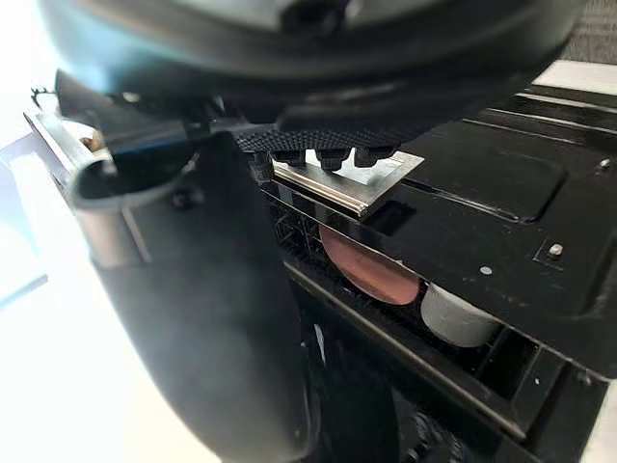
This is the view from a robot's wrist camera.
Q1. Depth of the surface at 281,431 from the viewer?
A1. 2.6 inches

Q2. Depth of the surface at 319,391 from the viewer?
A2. 6.5 inches

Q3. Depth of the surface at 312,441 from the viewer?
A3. 2.9 inches

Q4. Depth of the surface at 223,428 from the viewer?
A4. 2.5 inches

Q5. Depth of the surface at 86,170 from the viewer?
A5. 2.0 inches

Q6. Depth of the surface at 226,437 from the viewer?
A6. 2.5 inches

